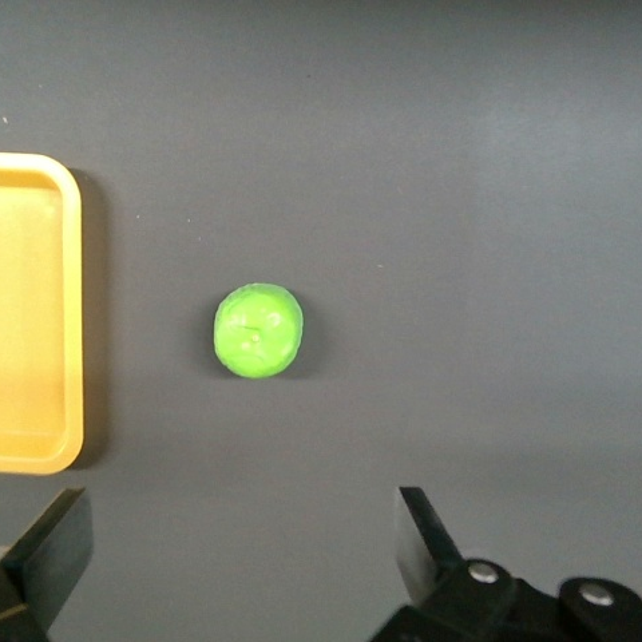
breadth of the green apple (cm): 6.6
